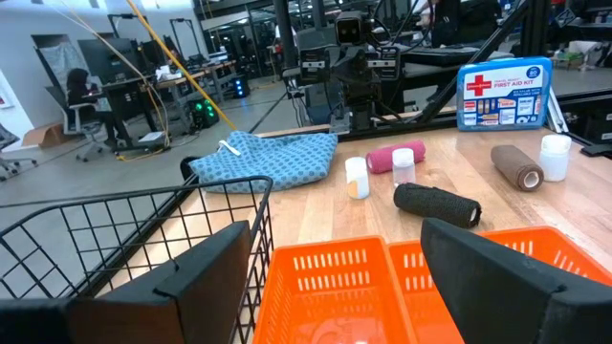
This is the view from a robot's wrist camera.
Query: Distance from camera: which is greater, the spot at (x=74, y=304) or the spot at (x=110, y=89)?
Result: The spot at (x=110, y=89)
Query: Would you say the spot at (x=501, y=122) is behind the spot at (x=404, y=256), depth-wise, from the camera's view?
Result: Yes
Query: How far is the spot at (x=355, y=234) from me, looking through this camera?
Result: Roughly 0.406 metres
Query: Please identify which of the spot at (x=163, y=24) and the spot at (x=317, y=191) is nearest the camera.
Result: The spot at (x=317, y=191)
